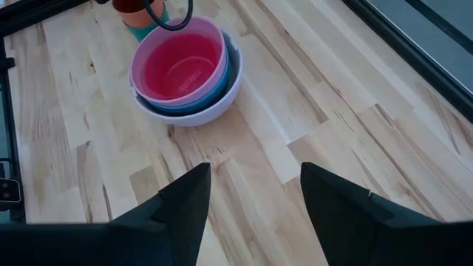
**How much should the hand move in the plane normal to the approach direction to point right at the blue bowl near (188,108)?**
Left by 0.079 m, then down by 0.032 m.

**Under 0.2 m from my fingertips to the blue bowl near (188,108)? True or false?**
False.

